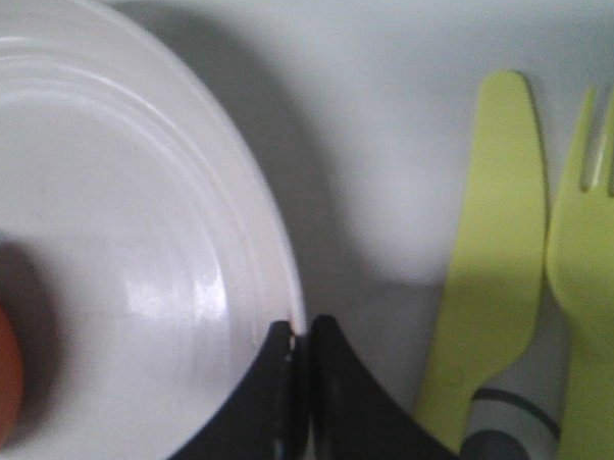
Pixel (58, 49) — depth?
14.4 centimeters
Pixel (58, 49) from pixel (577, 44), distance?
14.0 centimeters
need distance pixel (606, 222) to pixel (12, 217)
16.5 centimeters
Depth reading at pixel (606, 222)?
11.6 centimeters
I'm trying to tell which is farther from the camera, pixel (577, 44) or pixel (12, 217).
pixel (12, 217)
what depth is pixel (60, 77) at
14.9 centimeters
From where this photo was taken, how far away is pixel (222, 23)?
16.0 centimeters
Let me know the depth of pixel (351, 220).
14.1 centimeters
